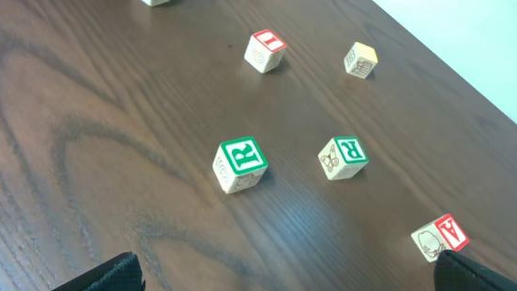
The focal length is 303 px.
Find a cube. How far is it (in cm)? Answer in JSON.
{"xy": [442, 237], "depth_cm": 26.3}
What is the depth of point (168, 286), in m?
0.189
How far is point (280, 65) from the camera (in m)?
0.355
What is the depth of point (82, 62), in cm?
25.3
